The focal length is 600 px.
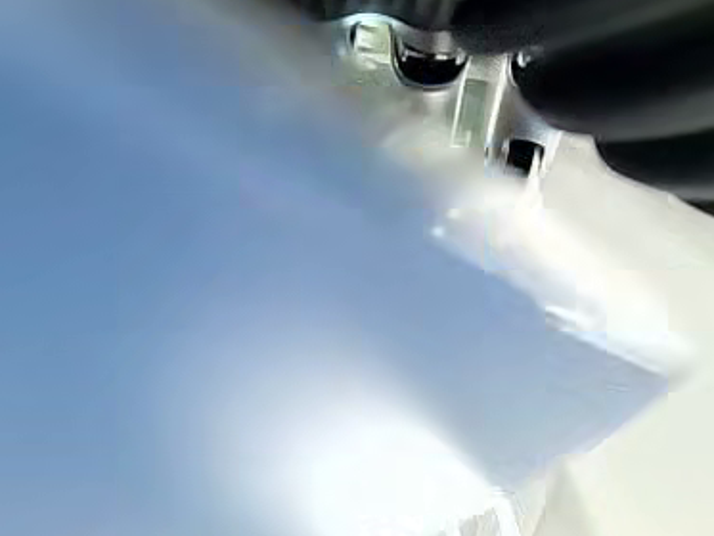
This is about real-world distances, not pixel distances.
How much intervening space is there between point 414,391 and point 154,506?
38 millimetres

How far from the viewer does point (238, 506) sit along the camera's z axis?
0.076 meters

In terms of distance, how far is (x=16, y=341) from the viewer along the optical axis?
0.184 feet

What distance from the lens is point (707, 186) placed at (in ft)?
0.229

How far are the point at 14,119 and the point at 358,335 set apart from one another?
1.83 inches

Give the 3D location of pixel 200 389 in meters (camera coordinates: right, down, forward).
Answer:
(-0.017, 0.013, 0.063)

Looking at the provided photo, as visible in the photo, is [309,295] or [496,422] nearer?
[309,295]

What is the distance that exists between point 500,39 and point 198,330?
44 mm

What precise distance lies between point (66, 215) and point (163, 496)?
3.3 cm

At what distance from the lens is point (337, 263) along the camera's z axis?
0.067m

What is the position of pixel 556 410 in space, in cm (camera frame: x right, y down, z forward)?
(3.2, 2.3, 9.4)

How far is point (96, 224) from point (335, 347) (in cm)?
3.1

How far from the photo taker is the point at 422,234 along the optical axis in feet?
0.206

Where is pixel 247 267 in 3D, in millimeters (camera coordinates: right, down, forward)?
(-11, 0, 63)

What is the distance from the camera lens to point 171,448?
0.065 metres

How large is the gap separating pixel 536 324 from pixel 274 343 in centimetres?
3.4

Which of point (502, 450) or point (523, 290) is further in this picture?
point (502, 450)

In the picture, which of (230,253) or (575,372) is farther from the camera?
(575,372)

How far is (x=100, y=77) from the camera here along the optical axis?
0.137ft

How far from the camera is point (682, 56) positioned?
0.187 feet

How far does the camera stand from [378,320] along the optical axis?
7.4 centimetres
